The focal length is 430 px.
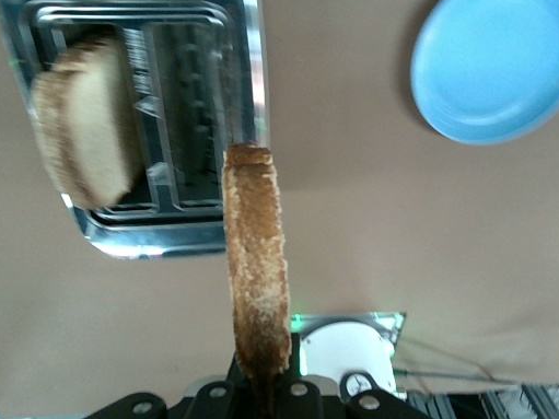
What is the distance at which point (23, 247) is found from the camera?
1.884 feet

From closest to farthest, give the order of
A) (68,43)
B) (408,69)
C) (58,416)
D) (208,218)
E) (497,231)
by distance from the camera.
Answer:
(68,43), (208,218), (408,69), (497,231), (58,416)

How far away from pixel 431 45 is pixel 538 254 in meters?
0.414

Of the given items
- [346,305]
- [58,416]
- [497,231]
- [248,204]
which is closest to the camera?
[248,204]

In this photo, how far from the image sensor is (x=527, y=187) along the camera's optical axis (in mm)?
572

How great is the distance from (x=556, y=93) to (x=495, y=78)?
0.077 metres

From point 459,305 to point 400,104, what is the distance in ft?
1.325

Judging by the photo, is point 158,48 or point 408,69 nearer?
point 158,48

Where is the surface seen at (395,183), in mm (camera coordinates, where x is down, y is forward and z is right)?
(-35, 552, 153)

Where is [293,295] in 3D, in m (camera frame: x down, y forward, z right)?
(0.135, 0.669, 0.023)

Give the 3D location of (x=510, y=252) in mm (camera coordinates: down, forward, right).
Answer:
(67, 646, 361)

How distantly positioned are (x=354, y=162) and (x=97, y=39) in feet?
1.114

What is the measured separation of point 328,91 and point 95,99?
27.7cm

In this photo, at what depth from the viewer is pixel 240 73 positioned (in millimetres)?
277

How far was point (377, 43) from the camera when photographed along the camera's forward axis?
442 mm

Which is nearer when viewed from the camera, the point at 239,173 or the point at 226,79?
the point at 239,173

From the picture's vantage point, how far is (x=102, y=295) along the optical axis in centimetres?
64.1

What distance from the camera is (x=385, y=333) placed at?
2.443 ft

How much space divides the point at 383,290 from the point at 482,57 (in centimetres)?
37.8

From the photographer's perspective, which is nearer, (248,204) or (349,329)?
(248,204)

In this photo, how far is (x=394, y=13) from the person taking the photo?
42.4 cm

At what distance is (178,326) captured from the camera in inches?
27.28

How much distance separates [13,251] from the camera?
576 millimetres
